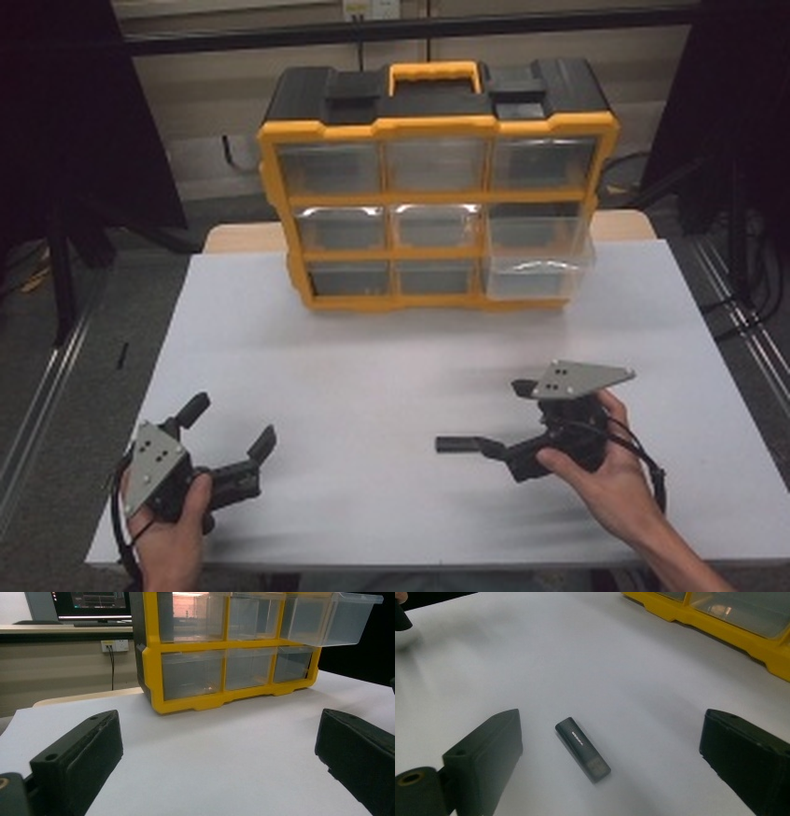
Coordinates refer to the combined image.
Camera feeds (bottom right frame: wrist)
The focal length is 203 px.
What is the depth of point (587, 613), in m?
0.329
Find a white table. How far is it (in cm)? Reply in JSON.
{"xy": [628, 662], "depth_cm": 24.6}
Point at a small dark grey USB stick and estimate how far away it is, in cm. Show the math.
Location: (582, 749)
Edges: (560, 721), (603, 778)
Size in the image = sqrt((603 - 560)**2 + (778 - 721)**2) = 71 px
Physical size ~ 6.2 cm
Distance from the camera = focal length * physical size / size in the image = 203 * 6.2 / 71 = 17.7 cm
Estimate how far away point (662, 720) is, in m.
0.190
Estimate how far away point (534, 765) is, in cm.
16.9
